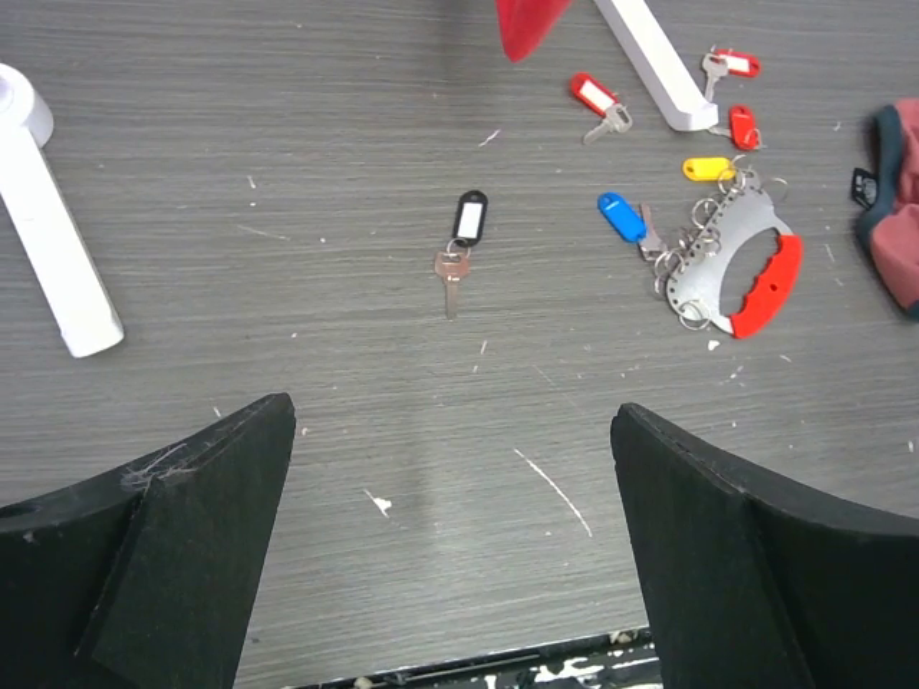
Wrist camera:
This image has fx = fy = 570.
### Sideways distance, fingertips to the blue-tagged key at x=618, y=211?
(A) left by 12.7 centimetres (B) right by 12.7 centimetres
(B)

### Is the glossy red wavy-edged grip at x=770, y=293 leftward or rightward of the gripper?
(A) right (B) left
(A)

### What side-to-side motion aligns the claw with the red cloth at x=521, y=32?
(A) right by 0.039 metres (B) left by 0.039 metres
(A)

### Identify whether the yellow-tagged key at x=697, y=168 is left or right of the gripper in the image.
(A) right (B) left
(A)

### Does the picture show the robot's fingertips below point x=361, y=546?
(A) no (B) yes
(A)

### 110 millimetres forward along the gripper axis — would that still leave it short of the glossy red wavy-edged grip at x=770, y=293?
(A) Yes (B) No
(A)

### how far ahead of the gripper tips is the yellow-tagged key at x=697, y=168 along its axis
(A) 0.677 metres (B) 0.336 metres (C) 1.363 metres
(B)

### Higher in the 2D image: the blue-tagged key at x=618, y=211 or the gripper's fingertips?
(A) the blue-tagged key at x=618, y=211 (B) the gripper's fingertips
(A)

